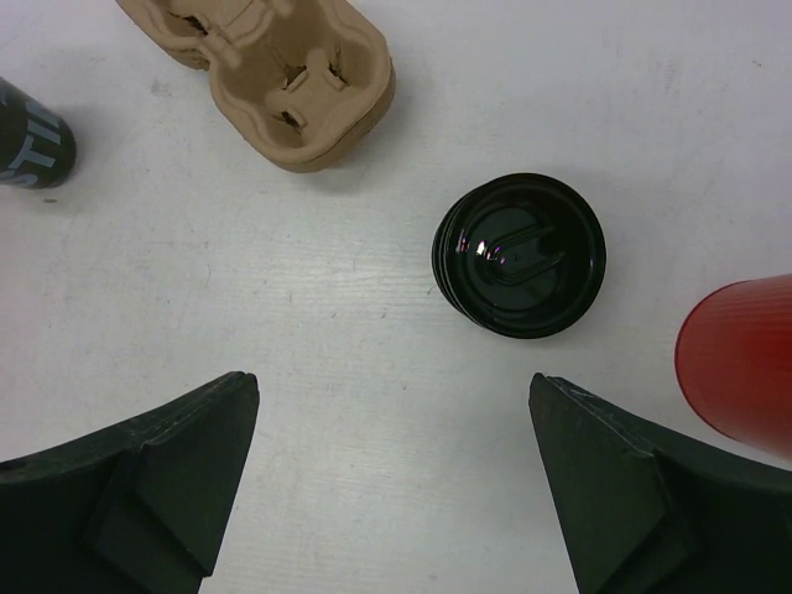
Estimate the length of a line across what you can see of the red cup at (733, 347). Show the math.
Actual span ≈ 9.3 cm
Opposite edges: (733, 285), (733, 437)
Span in pixels = 437 - 285 = 152 px
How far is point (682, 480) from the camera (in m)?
0.07
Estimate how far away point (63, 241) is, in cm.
39.3
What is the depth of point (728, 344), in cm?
26.6
